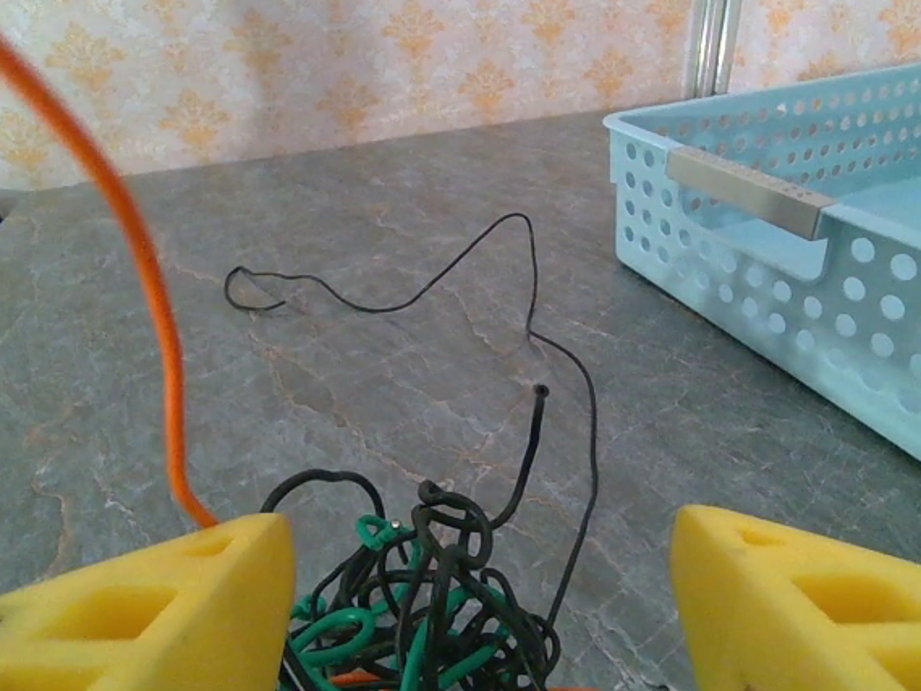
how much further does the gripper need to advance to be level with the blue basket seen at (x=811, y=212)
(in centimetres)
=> 14.0 centimetres
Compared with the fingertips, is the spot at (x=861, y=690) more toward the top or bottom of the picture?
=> bottom
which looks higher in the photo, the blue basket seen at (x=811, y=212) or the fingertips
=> the blue basket seen at (x=811, y=212)
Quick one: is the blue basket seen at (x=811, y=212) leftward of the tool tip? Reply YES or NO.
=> NO
